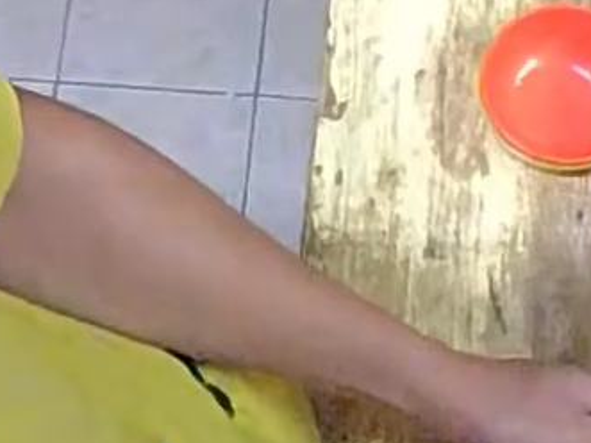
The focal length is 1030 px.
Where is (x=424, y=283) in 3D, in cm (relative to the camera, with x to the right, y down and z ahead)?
(9.1, 4.3, 71.6)

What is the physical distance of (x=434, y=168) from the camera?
728 mm

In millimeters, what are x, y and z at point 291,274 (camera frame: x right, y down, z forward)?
(-1, 25, 489)

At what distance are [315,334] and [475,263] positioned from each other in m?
0.250

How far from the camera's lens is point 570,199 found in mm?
721

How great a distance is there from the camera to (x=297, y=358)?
0.502m

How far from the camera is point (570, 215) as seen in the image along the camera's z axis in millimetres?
719

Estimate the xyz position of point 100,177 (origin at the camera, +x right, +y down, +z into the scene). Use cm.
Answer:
(-8.2, -1.9, 45.2)

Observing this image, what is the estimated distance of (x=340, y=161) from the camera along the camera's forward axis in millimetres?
739

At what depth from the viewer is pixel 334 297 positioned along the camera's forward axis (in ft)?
1.627

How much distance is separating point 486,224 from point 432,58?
0.129 m

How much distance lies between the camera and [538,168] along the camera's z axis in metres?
0.724

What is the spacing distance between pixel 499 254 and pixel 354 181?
0.379 feet

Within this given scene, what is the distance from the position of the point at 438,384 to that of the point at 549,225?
250 millimetres

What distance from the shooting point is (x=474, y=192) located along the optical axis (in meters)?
0.722

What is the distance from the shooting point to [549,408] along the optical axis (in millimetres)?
532
